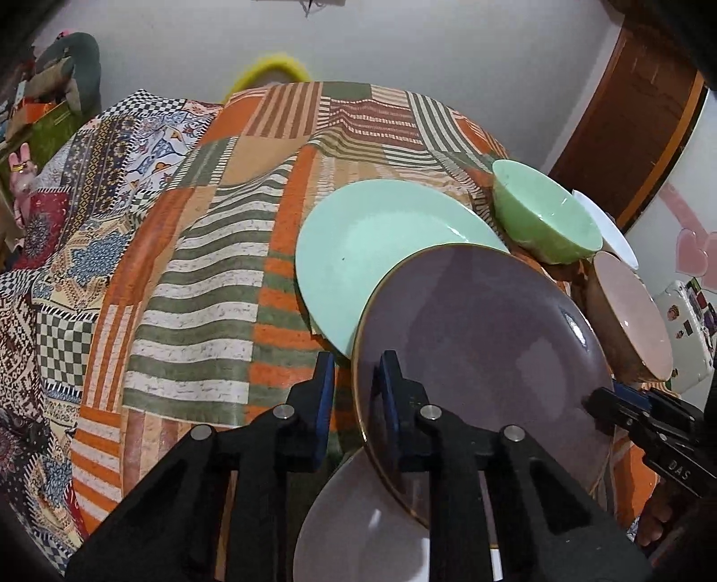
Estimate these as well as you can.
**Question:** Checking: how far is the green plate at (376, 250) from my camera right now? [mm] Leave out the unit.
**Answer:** 210

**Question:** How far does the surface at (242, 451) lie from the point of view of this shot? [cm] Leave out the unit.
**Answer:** 6.2

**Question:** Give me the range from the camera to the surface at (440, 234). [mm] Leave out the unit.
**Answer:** 232

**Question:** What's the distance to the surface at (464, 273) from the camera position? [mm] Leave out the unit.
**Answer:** 173

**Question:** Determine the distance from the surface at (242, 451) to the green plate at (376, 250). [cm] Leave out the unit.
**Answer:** 17.2

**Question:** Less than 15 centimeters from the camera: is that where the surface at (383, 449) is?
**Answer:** Yep

